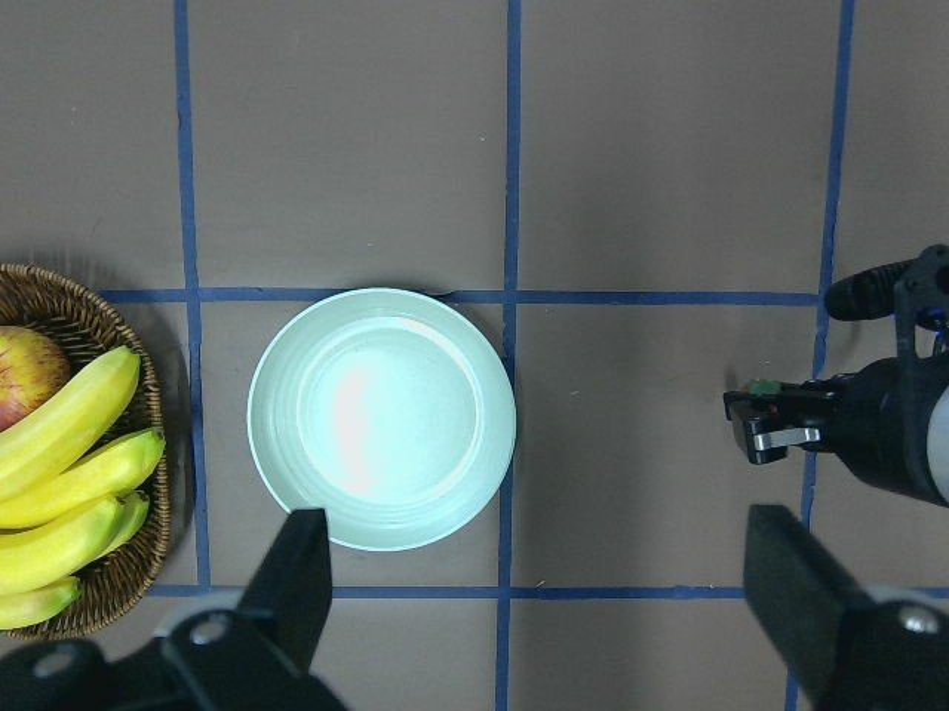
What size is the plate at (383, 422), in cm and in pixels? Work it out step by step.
True span ~ 19.5 cm
Edges: (248, 419), (515, 419)
Span in the image = 515 - 248 = 267 px
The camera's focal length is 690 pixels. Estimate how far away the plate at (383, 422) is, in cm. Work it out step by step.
Depth = focal length * true span / span in the image = 690 * 19.5 / 267 = 50.4 cm
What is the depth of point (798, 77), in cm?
50.4
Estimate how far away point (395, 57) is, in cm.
49.8
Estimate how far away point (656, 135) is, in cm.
50.8
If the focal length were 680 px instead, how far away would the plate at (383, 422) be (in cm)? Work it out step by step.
Depth = focal length * true span / span in the image = 680 * 19.5 / 267 = 49.7 cm
